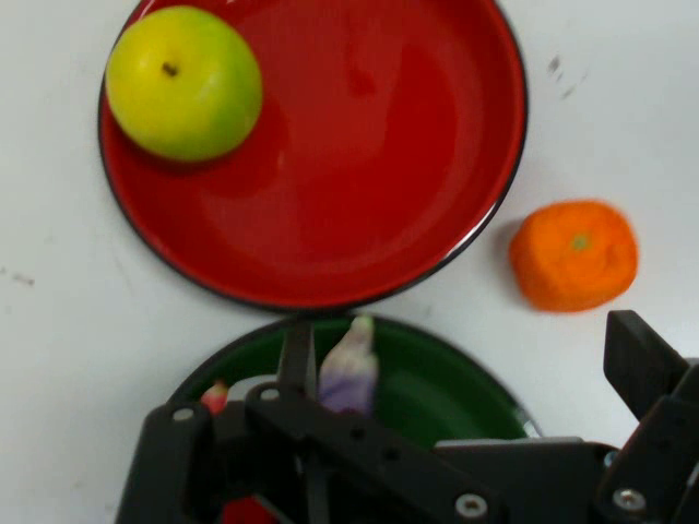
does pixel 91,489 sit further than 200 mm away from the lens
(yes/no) yes
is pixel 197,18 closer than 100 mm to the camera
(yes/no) no
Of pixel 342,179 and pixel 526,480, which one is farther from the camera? pixel 342,179
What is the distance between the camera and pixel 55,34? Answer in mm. approximately 416 mm
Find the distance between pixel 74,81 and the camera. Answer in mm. approximately 409 mm
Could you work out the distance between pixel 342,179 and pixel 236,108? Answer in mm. approximately 73 mm
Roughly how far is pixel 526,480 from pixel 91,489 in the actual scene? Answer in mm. approximately 318 mm
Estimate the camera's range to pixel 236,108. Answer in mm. approximately 346 mm
